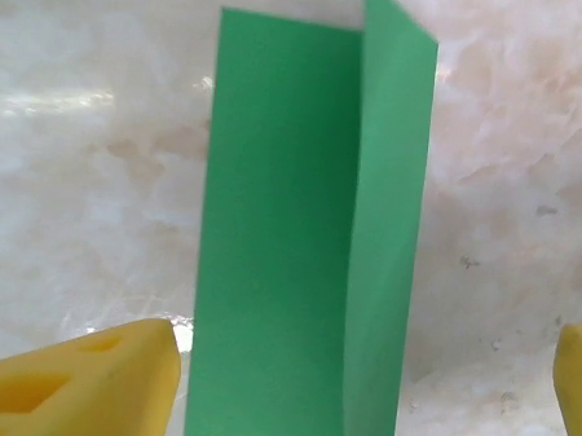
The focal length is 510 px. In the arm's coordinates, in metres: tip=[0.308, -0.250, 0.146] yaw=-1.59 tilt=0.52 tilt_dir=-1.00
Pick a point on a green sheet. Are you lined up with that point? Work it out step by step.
Green sheet: at (322, 108)
Where the gripper would land: (232, 192)
Error right in the image: about 0.039 m
Error up in the image: about 0.034 m
Image right, in the arm's axes = (cos(yaw), sin(yaw)) = (cos(-1.59), sin(-1.59)) = (-0.019, -1.000)
Image up, in the arm's axes = (-sin(yaw), cos(yaw)) = (1.000, -0.019)
Move = error right * image right + error up * image up = 0.039 * (-0.019, -1.000) + 0.034 * (1.000, -0.019) = (0.033, -0.040) m
Goal = tip + move = (0.308, -0.250) + (0.033, -0.040) = (0.341, -0.290) m
Distance to move = sqrt(0.033^2 + (-0.040)^2) = 0.052 m
Lined up (within 0.02 m)? 0.052 >= 0.02, so no
